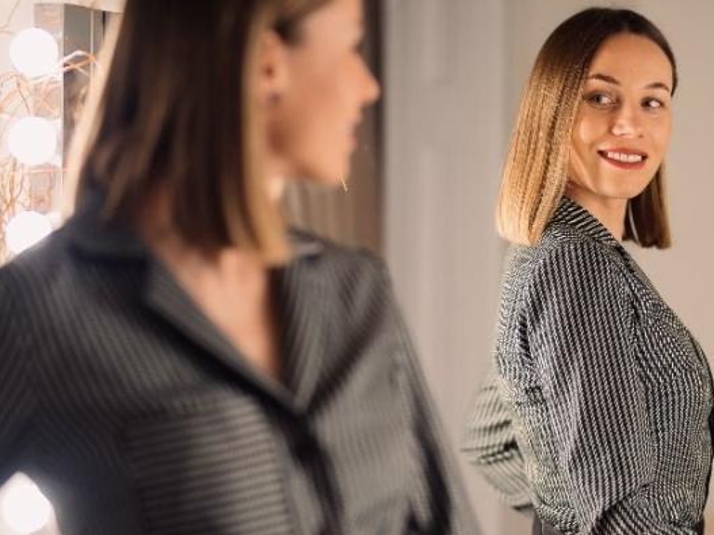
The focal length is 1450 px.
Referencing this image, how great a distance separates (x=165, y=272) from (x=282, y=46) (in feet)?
0.62

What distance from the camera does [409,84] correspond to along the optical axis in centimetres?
299

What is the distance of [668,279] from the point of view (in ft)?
7.77

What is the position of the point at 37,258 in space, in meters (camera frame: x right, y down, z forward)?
(-0.24, -0.01, 1.09)

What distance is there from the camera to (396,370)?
1.21 meters

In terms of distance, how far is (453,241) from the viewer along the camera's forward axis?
2.93 m

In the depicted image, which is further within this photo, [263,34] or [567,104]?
[567,104]

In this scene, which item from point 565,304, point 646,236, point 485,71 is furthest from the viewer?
point 485,71

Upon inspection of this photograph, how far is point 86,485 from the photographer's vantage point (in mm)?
1069

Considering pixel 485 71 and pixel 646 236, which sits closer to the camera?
pixel 646 236

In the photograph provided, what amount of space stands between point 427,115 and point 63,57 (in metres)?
0.88

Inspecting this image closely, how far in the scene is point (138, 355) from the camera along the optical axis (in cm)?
107

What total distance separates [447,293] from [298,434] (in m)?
1.83

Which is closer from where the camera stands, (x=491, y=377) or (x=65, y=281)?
(x=65, y=281)

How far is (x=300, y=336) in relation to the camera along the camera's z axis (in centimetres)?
112

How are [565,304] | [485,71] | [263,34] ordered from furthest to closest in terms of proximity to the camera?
[485,71]
[565,304]
[263,34]

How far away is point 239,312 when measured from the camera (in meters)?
1.14

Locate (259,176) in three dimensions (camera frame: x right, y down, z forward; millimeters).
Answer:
(-70, -65, 1045)

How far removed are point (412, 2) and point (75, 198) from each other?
74.7 inches

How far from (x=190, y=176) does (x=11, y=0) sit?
147 cm

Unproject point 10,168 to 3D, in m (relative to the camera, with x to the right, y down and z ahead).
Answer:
(-0.56, -0.16, 2.33)

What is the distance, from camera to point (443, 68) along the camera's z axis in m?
2.90

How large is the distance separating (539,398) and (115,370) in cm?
75
